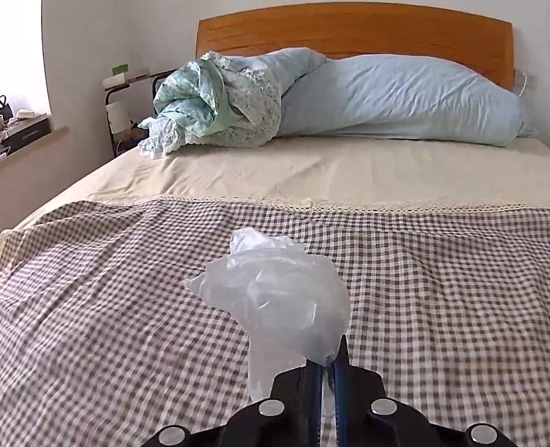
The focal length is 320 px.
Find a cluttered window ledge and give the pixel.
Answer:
(28, 131)

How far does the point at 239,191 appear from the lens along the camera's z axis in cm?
70.7

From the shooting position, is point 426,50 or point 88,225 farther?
point 426,50

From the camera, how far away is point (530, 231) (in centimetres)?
43.5

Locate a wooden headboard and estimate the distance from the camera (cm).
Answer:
(356, 27), 138.7 cm

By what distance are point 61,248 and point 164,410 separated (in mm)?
453

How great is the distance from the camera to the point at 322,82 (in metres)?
1.029

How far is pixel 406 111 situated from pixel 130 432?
103.3cm

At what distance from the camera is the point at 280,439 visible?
6.6cm

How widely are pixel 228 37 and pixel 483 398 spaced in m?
1.909

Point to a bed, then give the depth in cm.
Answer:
(434, 168), 74.3 cm

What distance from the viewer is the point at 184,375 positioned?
0.305 meters

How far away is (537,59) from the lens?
1.155 metres

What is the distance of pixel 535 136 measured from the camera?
99.6 centimetres

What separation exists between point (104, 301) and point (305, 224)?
340 millimetres

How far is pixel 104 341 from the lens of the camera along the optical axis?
34.1 centimetres

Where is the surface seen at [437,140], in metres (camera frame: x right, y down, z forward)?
(0.531, -0.293, 0.951)

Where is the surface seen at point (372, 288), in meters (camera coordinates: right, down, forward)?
(0.124, 0.081, 0.387)

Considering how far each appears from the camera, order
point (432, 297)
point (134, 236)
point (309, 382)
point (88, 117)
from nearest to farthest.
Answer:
1. point (309, 382)
2. point (432, 297)
3. point (134, 236)
4. point (88, 117)
